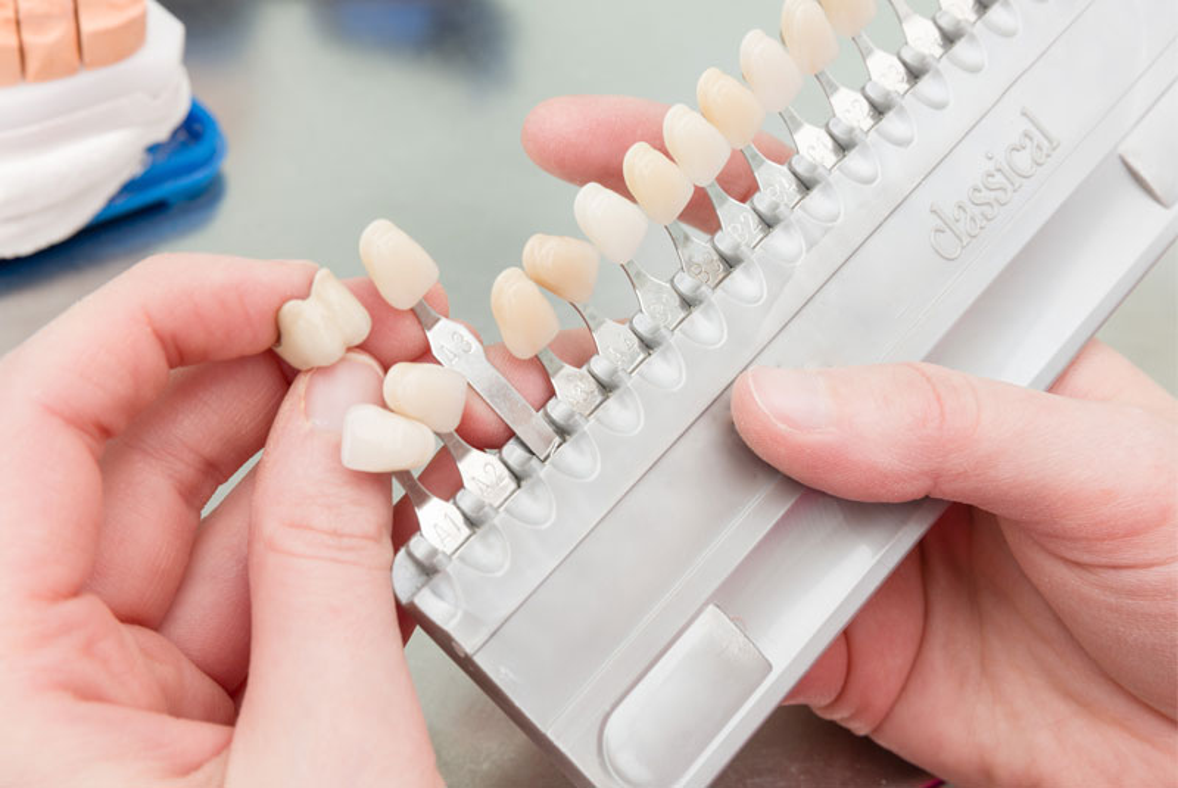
**Find the distance between the metal pin at (x=486, y=379) and the artificial tooth sample at (x=321, y=324). Roughly is fine. Reply in plain English.**
They're about 26 millimetres apart.

**How far back from the lens is the artificial tooth sample at (x=321, y=324)? Roughly is fine. Reply in plain English.**
Estimated at 246 millimetres.

**i need the depth for the spot at pixel (x=887, y=195)
Roughly is fine. Reply in plain English.**
Somewhere near 263 millimetres.

**Estimate the distance that separates the spot at pixel (x=887, y=195) and the spot at pixel (x=1097, y=134). Roughly is fine. Reply in plain English.**
Roughly 42 millimetres in a straight line.

**Of the spot at pixel (x=1097, y=134) and the spot at pixel (x=78, y=81), which lies nearer to the camera? Reply in plain English.**
The spot at pixel (x=1097, y=134), by the look of it.

**depth of the metal pin at (x=486, y=379)
Roughly is fine. Reply in plain English.**
I'd estimate 248 millimetres.

